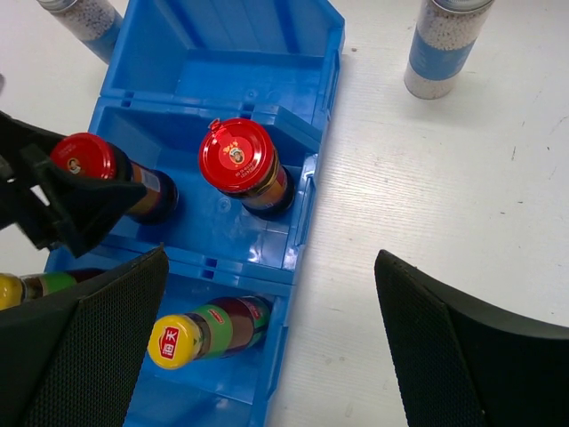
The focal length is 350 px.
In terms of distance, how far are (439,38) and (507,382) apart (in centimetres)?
34.0

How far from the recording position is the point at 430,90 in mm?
397

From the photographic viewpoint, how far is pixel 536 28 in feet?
1.336

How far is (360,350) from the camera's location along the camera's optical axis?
375mm

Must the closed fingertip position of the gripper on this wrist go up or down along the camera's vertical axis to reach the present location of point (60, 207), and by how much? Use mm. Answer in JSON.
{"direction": "up", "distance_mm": 24}

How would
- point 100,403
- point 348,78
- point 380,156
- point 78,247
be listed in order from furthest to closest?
point 348,78 > point 380,156 > point 78,247 > point 100,403

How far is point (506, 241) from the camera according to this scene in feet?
1.209

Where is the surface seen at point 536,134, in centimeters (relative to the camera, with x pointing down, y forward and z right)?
(-9.4, 38.4, 28.1)

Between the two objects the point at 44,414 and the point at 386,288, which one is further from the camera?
the point at 386,288

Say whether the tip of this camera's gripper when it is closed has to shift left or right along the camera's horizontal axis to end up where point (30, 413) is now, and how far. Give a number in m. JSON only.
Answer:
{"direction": "left", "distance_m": 0.048}

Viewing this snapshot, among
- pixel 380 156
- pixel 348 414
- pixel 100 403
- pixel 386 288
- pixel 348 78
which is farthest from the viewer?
pixel 348 78

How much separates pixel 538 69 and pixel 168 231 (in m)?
0.483

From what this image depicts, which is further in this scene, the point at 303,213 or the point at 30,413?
the point at 303,213

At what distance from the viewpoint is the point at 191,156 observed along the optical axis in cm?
45.8

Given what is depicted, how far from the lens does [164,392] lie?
372 mm

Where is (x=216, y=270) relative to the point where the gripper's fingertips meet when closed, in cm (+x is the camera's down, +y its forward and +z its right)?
(3.0, 16.0, -5.4)

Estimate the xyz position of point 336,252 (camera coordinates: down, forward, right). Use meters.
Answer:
(0.038, 0.401, 0.059)

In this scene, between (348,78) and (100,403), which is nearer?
(100,403)

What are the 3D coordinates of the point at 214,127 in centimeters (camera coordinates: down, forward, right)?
(-7.9, 30.2, -6.1)

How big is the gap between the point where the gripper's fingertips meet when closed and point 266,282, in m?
0.180

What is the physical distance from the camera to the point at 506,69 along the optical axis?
0.404 metres

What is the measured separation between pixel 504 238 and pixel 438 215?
2.78 inches

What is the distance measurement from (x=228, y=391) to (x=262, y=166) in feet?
0.868

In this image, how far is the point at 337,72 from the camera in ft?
1.347

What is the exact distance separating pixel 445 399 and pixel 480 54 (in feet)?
1.490

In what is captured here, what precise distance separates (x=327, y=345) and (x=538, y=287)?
22.6 cm

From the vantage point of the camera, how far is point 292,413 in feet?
1.233
